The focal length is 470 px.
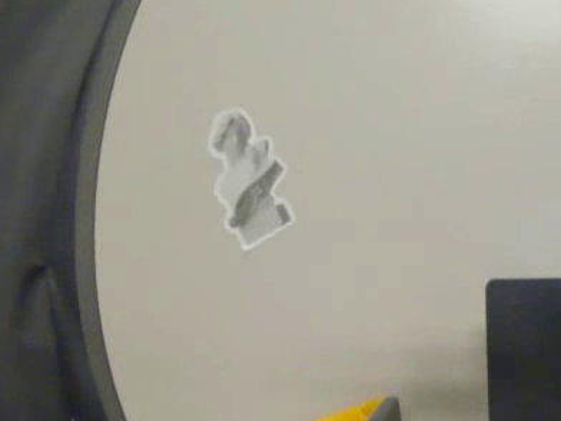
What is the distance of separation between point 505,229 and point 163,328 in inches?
7.01

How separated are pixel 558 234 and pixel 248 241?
0.434ft

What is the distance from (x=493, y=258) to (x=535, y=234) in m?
0.02

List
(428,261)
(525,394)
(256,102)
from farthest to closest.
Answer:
(256,102)
(428,261)
(525,394)

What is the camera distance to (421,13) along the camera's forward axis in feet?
0.59

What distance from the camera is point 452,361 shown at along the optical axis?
166 millimetres

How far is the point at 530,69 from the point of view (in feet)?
0.51

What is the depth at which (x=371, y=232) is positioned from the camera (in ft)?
0.60

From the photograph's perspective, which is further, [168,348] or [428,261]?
[168,348]

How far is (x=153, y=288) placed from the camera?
0.23 meters

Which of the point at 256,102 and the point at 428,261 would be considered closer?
the point at 428,261

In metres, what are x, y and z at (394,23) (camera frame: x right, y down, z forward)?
(0.045, -0.094, 0.185)

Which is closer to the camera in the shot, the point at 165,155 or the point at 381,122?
the point at 381,122

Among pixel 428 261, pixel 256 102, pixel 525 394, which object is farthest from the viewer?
pixel 256 102

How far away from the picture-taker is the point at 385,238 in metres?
0.18

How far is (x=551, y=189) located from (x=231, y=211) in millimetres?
140

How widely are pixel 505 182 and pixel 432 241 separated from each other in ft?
0.13

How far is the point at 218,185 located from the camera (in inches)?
8.53

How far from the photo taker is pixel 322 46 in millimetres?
199

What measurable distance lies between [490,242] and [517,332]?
5.2cm

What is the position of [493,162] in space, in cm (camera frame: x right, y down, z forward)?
(8.2, -2.1, 16.2)

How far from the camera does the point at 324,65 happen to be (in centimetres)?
19.8

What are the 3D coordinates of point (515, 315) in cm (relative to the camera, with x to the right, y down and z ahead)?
(6.6, 3.7, 11.9)
